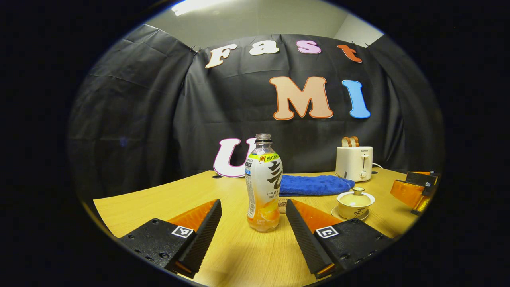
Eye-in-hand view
I'd like to know the width of the bottle. I need it in inches. Round it.

About 2 inches

For my depth test, please say which of the bottle and the coaster seen at (335, 213) is the farther object.

The coaster

The toaster or the white teacup, farther from camera?

The toaster

